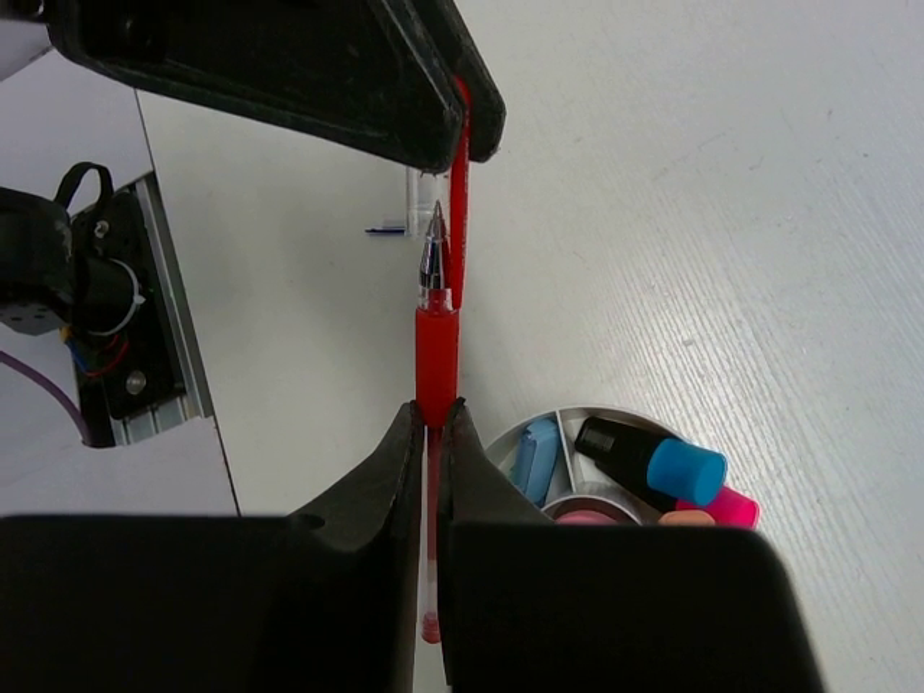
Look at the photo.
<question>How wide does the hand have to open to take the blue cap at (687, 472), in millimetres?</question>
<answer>Roughly 35 mm.</answer>
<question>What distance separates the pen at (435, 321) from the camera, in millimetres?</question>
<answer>Roughly 128 mm.</answer>
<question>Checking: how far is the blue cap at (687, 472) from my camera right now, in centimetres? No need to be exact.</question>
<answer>Roughly 26 cm.</answer>
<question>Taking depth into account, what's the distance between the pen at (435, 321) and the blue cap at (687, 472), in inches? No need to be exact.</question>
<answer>Roughly 7 in.</answer>
